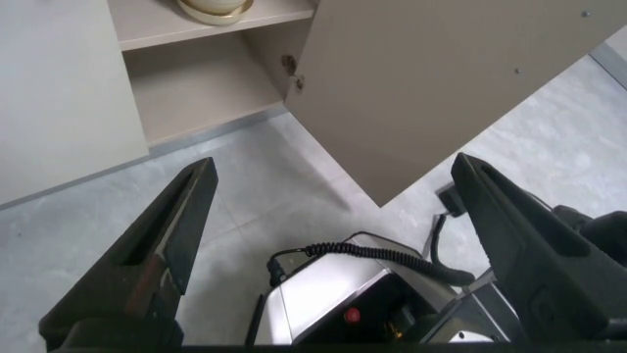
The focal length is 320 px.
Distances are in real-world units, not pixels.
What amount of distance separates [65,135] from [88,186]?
0.260 metres

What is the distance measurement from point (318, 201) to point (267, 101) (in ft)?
1.012

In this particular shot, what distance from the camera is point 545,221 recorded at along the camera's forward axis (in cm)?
9.4

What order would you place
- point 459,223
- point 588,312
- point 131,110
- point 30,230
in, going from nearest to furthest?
point 588,312 < point 131,110 < point 30,230 < point 459,223

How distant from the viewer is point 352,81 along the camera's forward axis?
652 millimetres

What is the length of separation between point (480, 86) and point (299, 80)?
425 mm

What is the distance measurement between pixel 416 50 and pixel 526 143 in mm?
1071

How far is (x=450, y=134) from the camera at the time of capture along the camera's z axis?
55.2 centimetres

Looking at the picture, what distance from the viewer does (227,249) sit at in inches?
30.50

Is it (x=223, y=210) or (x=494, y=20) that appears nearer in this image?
(x=494, y=20)

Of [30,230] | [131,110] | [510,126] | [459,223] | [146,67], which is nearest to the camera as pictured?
[131,110]

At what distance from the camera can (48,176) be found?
575 millimetres

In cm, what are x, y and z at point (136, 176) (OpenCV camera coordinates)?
(-42.7, -0.4, 77.7)

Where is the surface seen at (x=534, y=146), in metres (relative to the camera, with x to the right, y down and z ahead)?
(0.940, -0.133, 1.312)

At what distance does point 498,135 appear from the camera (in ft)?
4.142

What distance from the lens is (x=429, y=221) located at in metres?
1.006

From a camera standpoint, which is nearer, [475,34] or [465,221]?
[475,34]

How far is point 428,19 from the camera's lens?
48.0cm

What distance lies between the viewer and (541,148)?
4.344 feet

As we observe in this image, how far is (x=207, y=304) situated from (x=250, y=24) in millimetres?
589

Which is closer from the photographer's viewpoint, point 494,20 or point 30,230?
point 494,20

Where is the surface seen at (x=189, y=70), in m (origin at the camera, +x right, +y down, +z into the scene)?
(-0.307, -0.275, 0.805)

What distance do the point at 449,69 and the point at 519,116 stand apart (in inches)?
44.25
